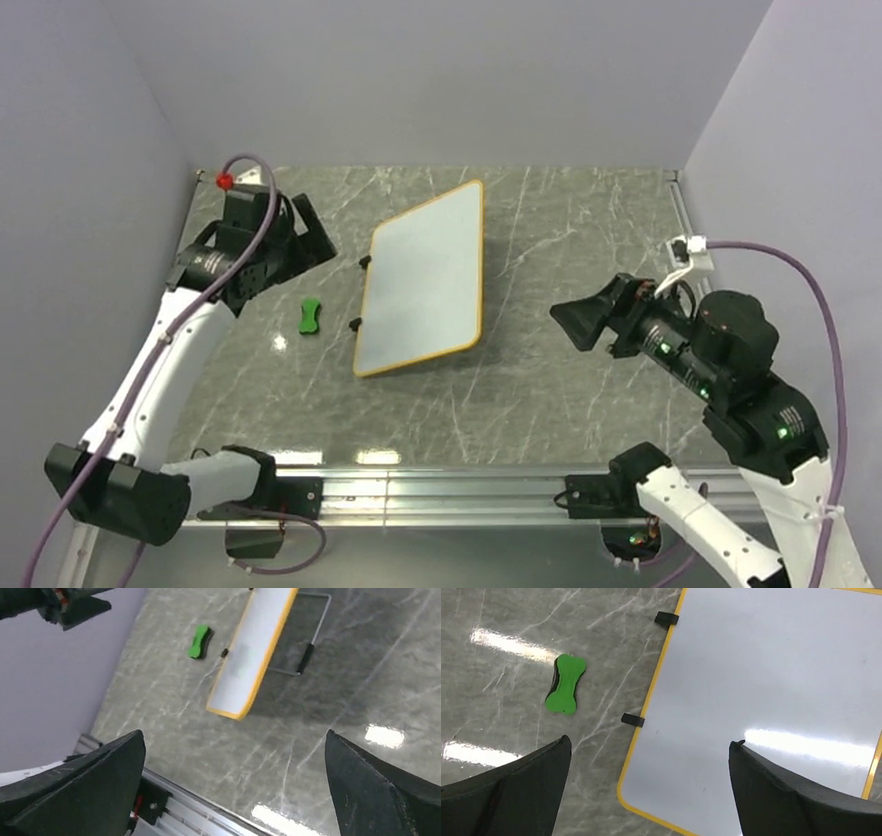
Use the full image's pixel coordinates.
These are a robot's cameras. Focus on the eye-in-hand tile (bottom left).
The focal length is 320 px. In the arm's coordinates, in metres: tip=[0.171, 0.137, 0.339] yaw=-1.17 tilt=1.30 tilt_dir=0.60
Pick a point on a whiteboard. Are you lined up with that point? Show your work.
Whiteboard: at (275, 611)
Going straight down, the gripper lands at: (394, 789)
Gap right in the image: about -0.065 m
Gap up in the image: about 0.193 m
Image right, in the arm's axes = (cos(yaw), sin(yaw)) = (cos(-1.17), sin(-1.17)) = (0.390, -0.921)
Image up, in the arm's axes = (-sin(yaw), cos(yaw)) = (0.921, 0.390)
Move = gap right * image right + gap up * image up = -0.065 * (0.390, -0.921) + 0.193 * (0.921, 0.390) = (0.152, 0.135) m
New position = tip + move = (0.171, 0.137) + (0.152, 0.135) = (0.323, 0.272) m
Distance to move = sqrt(0.152^2 + 0.135^2) = 0.203 m
Lined up (within 0.02 m)? 0.203 >= 0.02, so no
